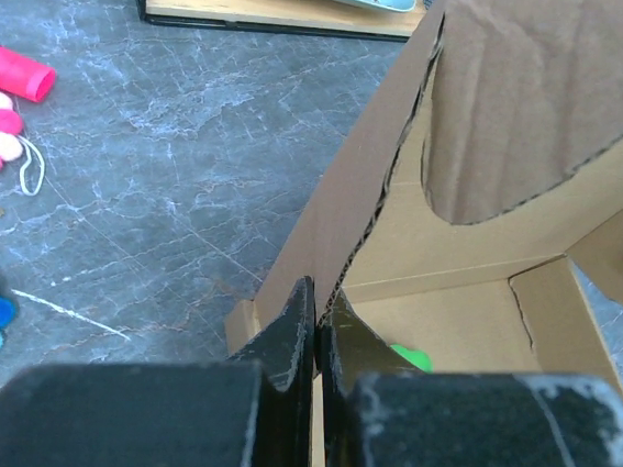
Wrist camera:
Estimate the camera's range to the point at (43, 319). about 24.2 centimeters
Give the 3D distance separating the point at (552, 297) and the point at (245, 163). about 26.5 centimeters
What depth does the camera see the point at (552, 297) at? about 33.9 centimeters
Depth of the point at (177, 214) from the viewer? about 29.1 centimeters
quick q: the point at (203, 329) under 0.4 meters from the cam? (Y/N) Y
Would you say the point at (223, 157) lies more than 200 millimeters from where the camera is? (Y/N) Y
